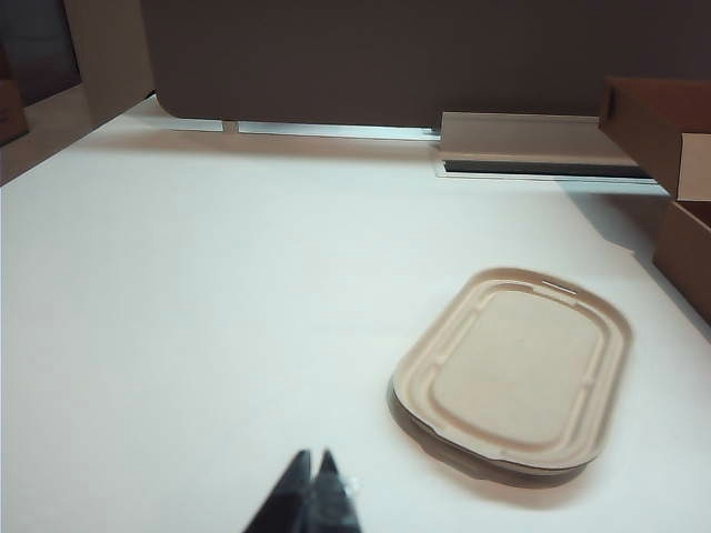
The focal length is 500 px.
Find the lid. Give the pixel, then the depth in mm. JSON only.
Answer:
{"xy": [513, 376], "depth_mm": 325}

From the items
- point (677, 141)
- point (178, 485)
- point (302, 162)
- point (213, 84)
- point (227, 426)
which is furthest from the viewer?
point (213, 84)

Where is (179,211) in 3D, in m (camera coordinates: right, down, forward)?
(-0.195, -0.059, 0.531)

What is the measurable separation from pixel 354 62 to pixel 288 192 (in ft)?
0.817

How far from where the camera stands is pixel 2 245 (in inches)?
18.02

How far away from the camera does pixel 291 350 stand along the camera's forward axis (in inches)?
13.68

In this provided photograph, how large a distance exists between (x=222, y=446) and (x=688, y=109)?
0.619m

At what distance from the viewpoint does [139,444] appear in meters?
0.277

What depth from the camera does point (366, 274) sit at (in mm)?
435

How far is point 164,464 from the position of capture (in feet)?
0.874

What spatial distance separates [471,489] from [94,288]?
1.055ft

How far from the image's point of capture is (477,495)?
25.8 cm

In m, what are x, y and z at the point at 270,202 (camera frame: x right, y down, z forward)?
(-0.105, -0.072, 0.558)

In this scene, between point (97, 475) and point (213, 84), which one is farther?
point (213, 84)

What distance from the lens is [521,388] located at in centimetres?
31.7

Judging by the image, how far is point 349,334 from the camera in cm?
36.4

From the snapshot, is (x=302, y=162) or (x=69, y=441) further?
(x=302, y=162)

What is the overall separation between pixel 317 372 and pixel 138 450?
0.111m
